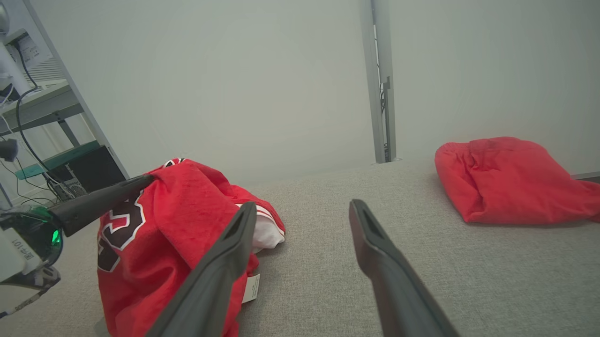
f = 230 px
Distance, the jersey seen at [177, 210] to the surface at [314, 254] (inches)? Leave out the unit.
6.2
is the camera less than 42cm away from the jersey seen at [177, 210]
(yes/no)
Yes.
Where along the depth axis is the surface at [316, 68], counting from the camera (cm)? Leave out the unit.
66.5
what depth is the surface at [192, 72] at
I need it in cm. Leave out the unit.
70.0
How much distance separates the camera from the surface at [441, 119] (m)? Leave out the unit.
0.695
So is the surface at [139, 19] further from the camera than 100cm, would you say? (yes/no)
No.
